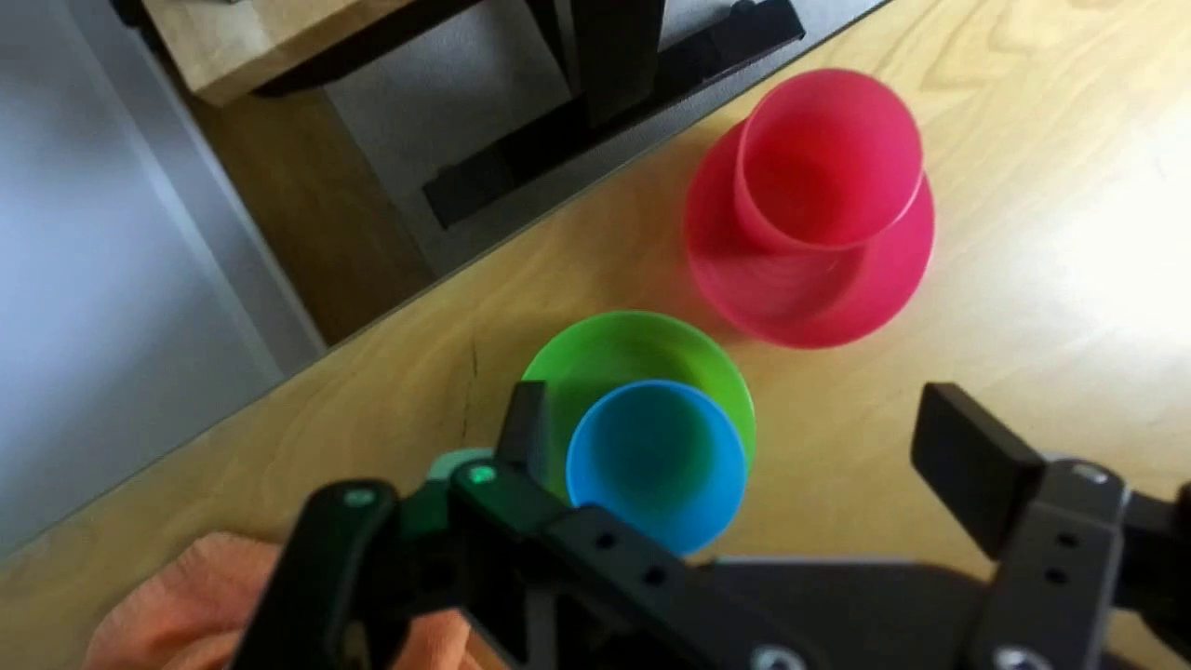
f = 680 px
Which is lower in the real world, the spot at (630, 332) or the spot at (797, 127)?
The spot at (797, 127)
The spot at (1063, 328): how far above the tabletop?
About 0.000 m
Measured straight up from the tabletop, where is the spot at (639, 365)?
About 0.032 m
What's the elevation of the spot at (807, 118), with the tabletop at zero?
About 0.027 m
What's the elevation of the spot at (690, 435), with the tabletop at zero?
About 0.023 m
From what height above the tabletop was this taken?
About 0.376 m
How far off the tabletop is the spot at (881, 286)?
About 0.033 m
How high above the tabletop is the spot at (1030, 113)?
About 0.000 m
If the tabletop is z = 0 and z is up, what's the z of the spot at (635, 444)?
About 0.017 m
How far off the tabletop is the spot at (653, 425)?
About 0.018 m
